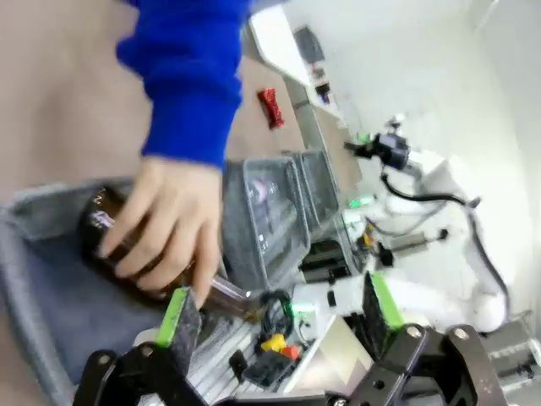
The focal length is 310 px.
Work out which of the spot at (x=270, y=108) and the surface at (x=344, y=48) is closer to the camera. Of the two, the spot at (x=270, y=108) and the surface at (x=344, y=48), the one nearest the camera is the spot at (x=270, y=108).
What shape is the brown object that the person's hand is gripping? It is roughly cylindrical, like a bottle.
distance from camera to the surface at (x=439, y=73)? Seen from the camera, the surface at (x=439, y=73) lies at a depth of 287.3 cm.
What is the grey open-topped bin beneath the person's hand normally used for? It is normally used for holding and storing items.
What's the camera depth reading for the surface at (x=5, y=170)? Relative to the camera, the surface at (x=5, y=170) sits at a depth of 23.7 cm.
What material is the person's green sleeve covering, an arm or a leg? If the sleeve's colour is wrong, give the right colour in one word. Blue
